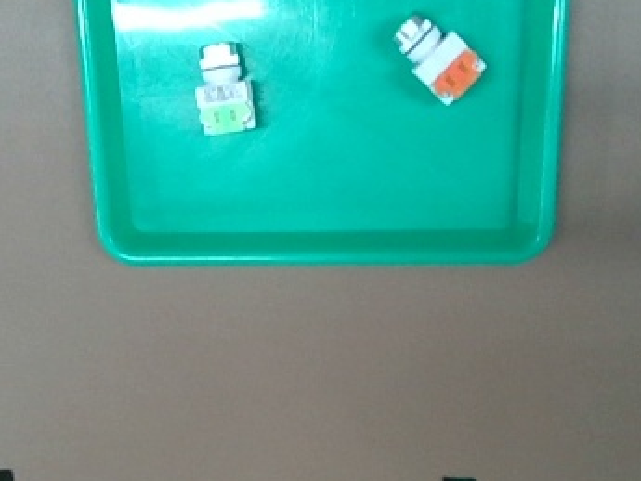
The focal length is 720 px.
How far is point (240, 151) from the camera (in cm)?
54.6
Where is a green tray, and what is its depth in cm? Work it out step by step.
Pixel: (361, 169)
Edges: (82, 75), (562, 75)
Size in the image = 562 - 82 = 480 px
Physical size ~ 33.6 cm
Depth = focal length * physical size / size in the image = 720 * 33.6 / 480 = 50.4 cm
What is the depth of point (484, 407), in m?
0.582
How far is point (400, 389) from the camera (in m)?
0.584
